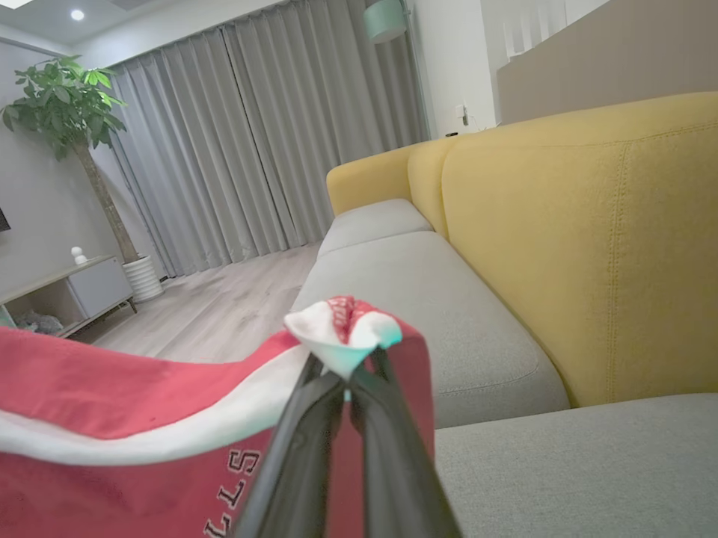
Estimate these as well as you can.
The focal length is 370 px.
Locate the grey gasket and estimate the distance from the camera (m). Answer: I can't find the grey gasket in this picture.
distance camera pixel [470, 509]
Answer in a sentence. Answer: The camera is separated from pixel [470, 509] by 0.328m.
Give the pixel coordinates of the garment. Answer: [90, 418]
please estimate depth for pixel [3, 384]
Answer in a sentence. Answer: Pixel [3, 384] has a depth from the camera of 0.129m.
